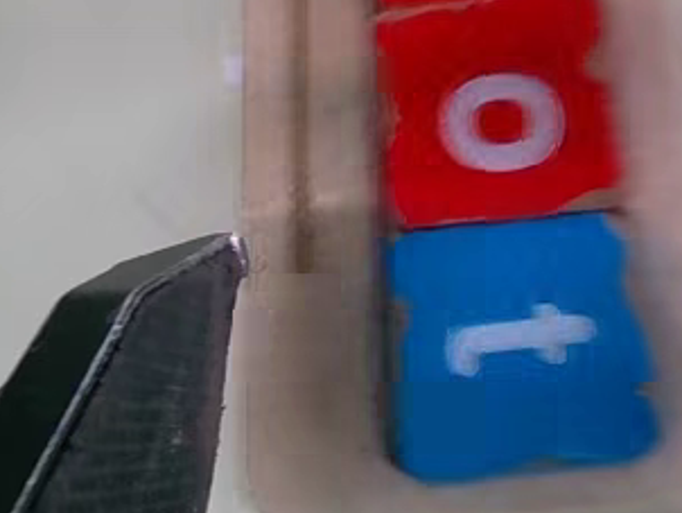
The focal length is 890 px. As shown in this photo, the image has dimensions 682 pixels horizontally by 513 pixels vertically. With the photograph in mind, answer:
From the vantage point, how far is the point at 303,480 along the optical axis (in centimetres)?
11.5

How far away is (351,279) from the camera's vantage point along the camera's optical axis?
0.120 metres

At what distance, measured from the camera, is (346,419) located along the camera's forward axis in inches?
4.55

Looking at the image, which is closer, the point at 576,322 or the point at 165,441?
the point at 165,441

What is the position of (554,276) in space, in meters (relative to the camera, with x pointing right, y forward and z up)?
(0.026, 0.107, -0.003)

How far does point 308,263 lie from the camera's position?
0.122 meters

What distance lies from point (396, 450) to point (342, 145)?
4.2 centimetres

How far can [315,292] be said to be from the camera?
0.121 meters

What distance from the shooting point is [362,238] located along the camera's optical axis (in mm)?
121

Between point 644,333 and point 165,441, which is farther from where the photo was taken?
point 644,333

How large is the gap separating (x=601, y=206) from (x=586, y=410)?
0.025 meters

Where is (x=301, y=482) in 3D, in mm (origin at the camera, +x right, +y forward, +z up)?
(-5, 115, -28)

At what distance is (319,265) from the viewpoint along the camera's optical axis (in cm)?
12.1

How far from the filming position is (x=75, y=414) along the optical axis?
0.220 ft

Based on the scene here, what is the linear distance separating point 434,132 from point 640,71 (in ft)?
0.102

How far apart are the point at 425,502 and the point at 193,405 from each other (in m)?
0.038

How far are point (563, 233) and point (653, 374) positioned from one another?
20 mm

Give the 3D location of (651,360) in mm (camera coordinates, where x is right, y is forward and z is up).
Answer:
(37, 104, -13)

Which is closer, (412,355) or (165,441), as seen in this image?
(165,441)

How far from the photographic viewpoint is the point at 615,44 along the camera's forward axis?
0.392ft

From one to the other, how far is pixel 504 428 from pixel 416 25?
5.4 cm
